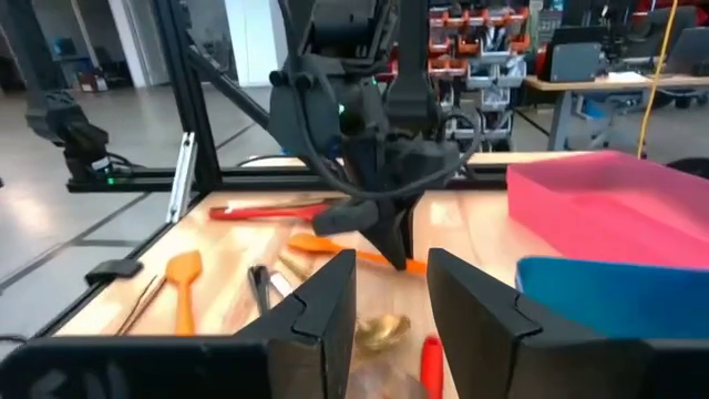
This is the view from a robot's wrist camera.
What's the camera's distance to the point at column 500, row 61? Answer: 6.2 ft.
The point at column 120, row 78 vs the point at column 569, row 226: is the first one nearer the camera? Return a boolean. Answer: False
What's the depth of the point at column 531, row 29 in this frame? Answer: 6.4 ft.
Quick one: depth of the point at column 595, row 277? Answer: 0.9 ft.
How far back from the lens is the point at column 376, row 275? Answer: 1.3 ft.
The point at column 109, row 64 is less than 8.4 ft from camera, true? Return a boolean. Answer: False
Could you tell me how far apart the point at column 376, row 275 and the point at column 531, row 29 really are? Answer: 6.8 ft.
